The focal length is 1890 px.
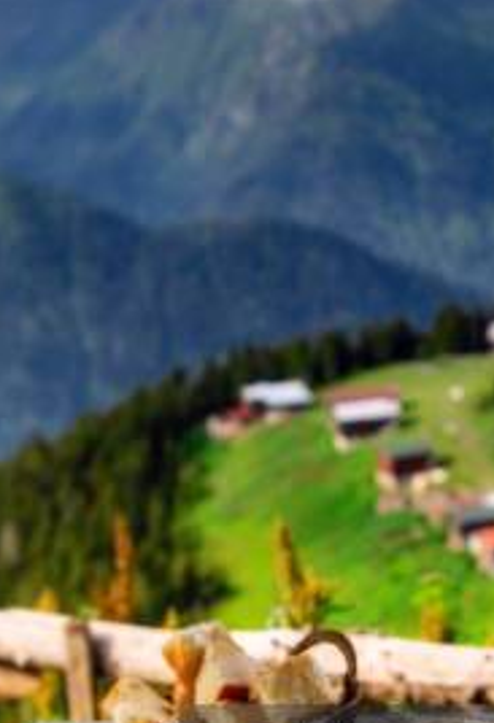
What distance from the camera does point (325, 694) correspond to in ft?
7.20

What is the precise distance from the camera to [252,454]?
45475 mm

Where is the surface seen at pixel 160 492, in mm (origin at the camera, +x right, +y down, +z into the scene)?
(-2087, 3159, 45644)

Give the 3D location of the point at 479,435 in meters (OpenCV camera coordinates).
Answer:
(5.11, 1.63, 41.51)

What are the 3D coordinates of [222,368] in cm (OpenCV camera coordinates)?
(-62, 18, 4879)

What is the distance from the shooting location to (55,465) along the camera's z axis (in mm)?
43629

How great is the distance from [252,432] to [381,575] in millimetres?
5248

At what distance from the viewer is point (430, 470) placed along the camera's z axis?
149 feet

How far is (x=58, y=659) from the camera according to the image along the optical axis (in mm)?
4218

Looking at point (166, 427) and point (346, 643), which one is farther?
point (166, 427)

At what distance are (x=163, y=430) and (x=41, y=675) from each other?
4328cm

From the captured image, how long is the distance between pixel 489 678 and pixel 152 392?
44.7 m

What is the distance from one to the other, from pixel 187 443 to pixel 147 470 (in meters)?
2.55

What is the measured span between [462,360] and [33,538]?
11208mm

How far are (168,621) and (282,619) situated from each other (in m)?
0.74

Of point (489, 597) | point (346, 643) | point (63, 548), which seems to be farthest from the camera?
point (63, 548)

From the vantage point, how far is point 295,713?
2.17m

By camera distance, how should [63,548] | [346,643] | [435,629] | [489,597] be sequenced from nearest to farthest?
[346,643], [435,629], [489,597], [63,548]

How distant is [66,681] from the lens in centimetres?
432

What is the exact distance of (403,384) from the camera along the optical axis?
152ft

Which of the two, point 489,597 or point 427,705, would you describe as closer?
point 427,705

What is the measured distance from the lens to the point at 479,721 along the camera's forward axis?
8.20 ft

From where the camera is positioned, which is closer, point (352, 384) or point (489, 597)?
point (489, 597)
